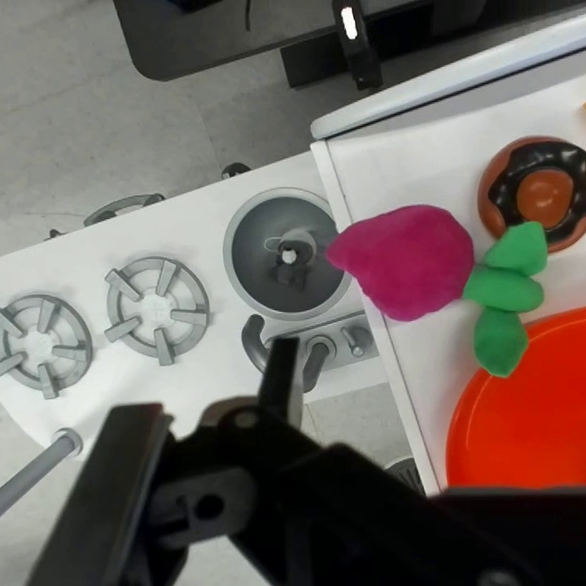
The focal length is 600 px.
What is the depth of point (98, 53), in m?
1.139
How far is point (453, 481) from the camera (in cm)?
33.6
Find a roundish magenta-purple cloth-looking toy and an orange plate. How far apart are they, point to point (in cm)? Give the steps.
Roundish magenta-purple cloth-looking toy: pixel (404, 251), depth ≈ 28.9 cm
Orange plate: pixel (544, 432), depth ≈ 34.2 cm
Difference in the image plane ≈ 13.1 cm
Depth difference = 34.2 − 28.9 = 5.3 cm
Distance = √(difference in the image plane² + depth difference²) = √(13.1² + 5.3²) = 14.1 cm
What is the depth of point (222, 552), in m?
1.332
